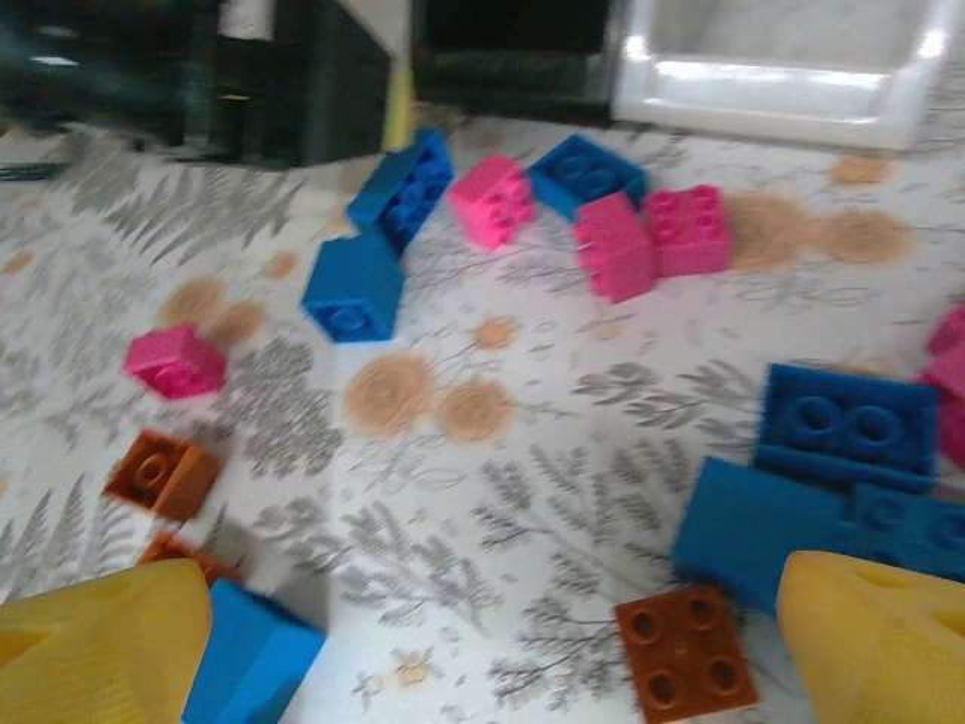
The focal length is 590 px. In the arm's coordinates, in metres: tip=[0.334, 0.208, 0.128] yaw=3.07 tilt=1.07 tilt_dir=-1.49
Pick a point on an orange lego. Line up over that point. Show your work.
Orange lego: pixel (688, 667)
Spot straight below the gripper: (588, 674)
Gap right in the image ~ 0.029 m
Gap up in the image ~ -0.002 m
Image right, in the arm's axes = (cos(yaw), sin(yaw)) = (cos(3.07), sin(3.07)) = (-0.997, 0.072)
Image up, in the arm's axes = (-sin(yaw), cos(yaw)) = (-0.072, -0.997)
Move = gap right * image right + gap up * image up = 0.029 * (-0.997, 0.072) + (-0.002) * (-0.072, -0.997) = (-0.029, 0.004) m
New position = tip + move = (0.334, 0.208) + (-0.029, 0.004) = (0.305, 0.212) m
Distance to move = sqrt((-0.029)**2 + 0.004**2) = 0.029 m
Lined up to begin with (within 0.02 m)? 0.029 >= 0.02, so no
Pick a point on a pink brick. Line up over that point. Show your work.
Pink brick: pixel (175, 362)
Spot straight below the gripper: (588, 674)
Gap right in the image ~ -0.169 m
Gap up in the image ~ 0.130 m
Image right, in the arm's axes = (cos(yaw), sin(yaw)) = (cos(3.07), sin(3.07)) = (-0.997, 0.072)
Image up, in the arm's axes = (-sin(yaw), cos(yaw)) = (-0.072, -0.997)
Move = gap right * image right + gap up * image up = -0.169 * (-0.997, 0.072) + 0.130 * (-0.072, -0.997) = (0.159, -0.142) m
New position = tip + move = (0.334, 0.208) + (0.159, -0.142) = (0.493, 0.066) m
Distance to move = sqrt(0.159**2 + (-0.142)**2) = 0.213 m
Lined up to begin with (within 0.02 m)? 0.213 >= 0.02, so no
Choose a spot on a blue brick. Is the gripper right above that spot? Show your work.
Blue brick: pixel (578, 172)
Spot straight below the gripper: (588, 674)
Gap right in the image ~ 0.022 m
Gap up in the image ~ 0.208 m
Image right, in the arm's axes = (cos(yaw), sin(yaw)) = (cos(3.07), sin(3.07)) = (-0.997, 0.072)
Image up, in the arm's axes = (-sin(yaw), cos(yaw)) = (-0.072, -0.997)
Move = gap right * image right + gap up * image up = 0.022 * (-0.997, 0.072) + 0.208 * (-0.072, -0.997) = (-0.037, -0.206) m
New position = tip + move = (0.334, 0.208) + (-0.037, -0.206) = (0.297, 0.002) m
Distance to move = sqrt((-0.037)**2 + (-0.206)**2) = 0.209 m
Lined up (within 0.02 m)? 0.209 >= 0.02, so no
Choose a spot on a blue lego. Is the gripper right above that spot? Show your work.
Blue lego: pixel (397, 199)
Spot straight below the gripper: (588, 674)
Gap right in the image ~ -0.067 m
Gap up in the image ~ 0.211 m
Image right, in the arm's axes = (cos(yaw), sin(yaw)) = (cos(3.07), sin(3.07)) = (-0.997, 0.072)
Image up, in the arm's axes = (-sin(yaw), cos(yaw)) = (-0.072, -0.997)
Move = gap right * image right + gap up * image up = -0.067 * (-0.997, 0.072) + 0.211 * (-0.072, -0.997) = (0.052, -0.215) m
New position = tip + move = (0.334, 0.208) + (0.052, -0.215) = (0.386, -0.007) m
Distance to move = sqrt(0.052**2 + (-0.215)**2) = 0.221 m
Lined up (within 0.02 m)? 0.221 >= 0.02, so no
